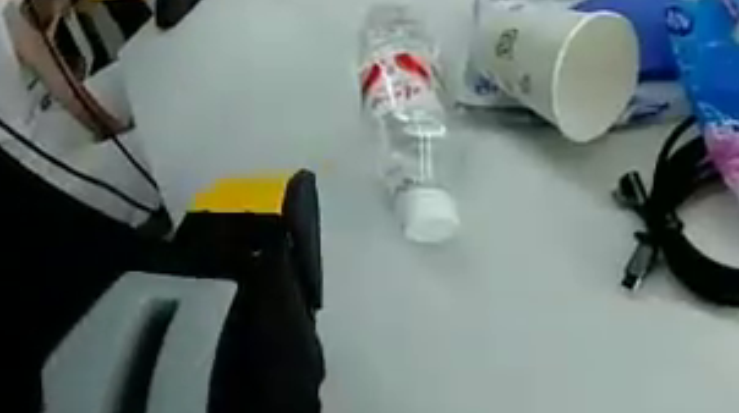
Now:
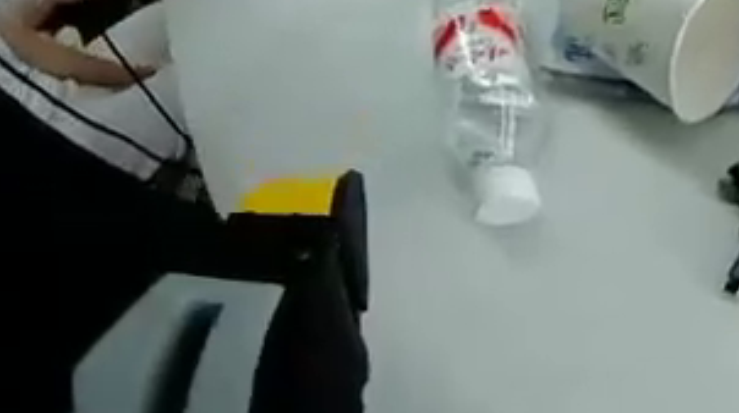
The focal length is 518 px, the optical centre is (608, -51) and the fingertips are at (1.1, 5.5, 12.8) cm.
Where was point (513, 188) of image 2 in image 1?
[433, 208]
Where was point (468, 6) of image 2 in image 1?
[387, 50]
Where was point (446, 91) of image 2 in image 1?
[374, 127]
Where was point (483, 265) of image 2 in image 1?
[411, 278]
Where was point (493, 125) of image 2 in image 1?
[414, 155]
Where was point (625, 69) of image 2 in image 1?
[522, 98]
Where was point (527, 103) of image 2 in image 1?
[440, 134]
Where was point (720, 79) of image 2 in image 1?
[605, 101]
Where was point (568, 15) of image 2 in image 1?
[475, 54]
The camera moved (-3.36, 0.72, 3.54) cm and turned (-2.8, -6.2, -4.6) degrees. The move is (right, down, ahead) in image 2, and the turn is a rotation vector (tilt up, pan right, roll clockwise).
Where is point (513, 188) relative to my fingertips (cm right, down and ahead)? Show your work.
Same point in image 1: (433, 208)
Lens distortion: too large to triangulate
Depth by eye ≈ 21.9 cm
Right of the camera ≈ -4.4 cm
Down from the camera ≈ 11.1 cm
Offset = (right, down, depth) − fingertips = (-4.4, 11.1, 21.9) − (1.1, 5.5, 12.8) = (-5.5, 5.6, 9.1) cm
Between the fingers? no
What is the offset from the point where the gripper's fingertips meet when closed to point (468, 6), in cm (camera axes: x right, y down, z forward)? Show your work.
Same point in image 1: (387, 50)
Lens distortion: too large to triangulate
Depth by eye ≈ 30.3 cm
Right of the camera ≈ -8.4 cm
Down from the camera ≈ 3.4 cm
Offset = (right, down, depth) − fingertips = (-8.4, 3.4, 30.3) − (1.1, 5.5, 12.8) = (-9.5, -2.1, 17.5) cm
Between the fingers? no
